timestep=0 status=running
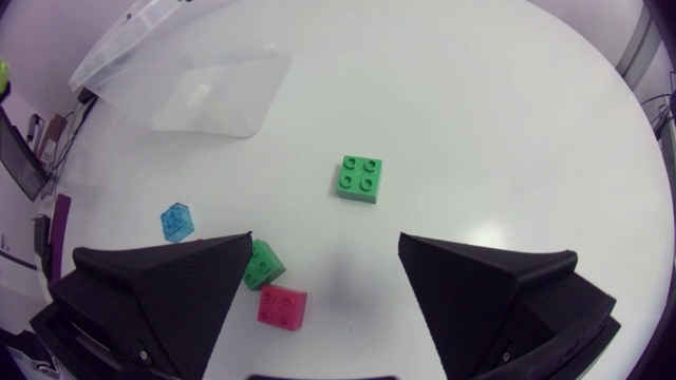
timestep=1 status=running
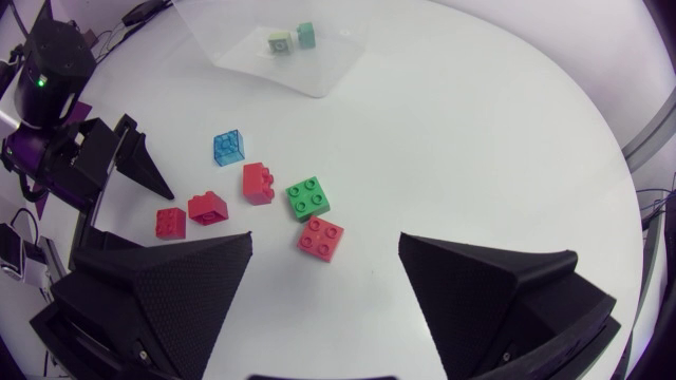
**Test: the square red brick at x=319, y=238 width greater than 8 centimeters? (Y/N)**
N

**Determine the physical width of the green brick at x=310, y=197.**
3.3 centimeters

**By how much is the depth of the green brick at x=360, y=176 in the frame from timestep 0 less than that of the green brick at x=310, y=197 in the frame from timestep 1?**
3.2 centimeters

